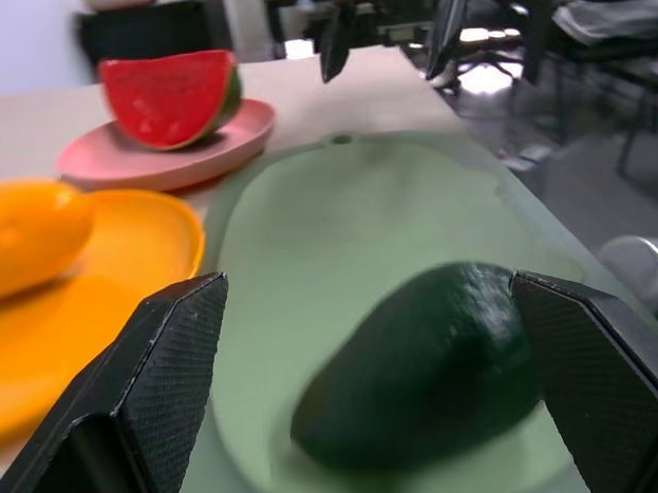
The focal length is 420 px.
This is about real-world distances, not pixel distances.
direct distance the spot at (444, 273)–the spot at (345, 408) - 0.05 metres
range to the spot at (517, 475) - 0.13 metres
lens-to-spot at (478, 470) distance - 0.13 metres
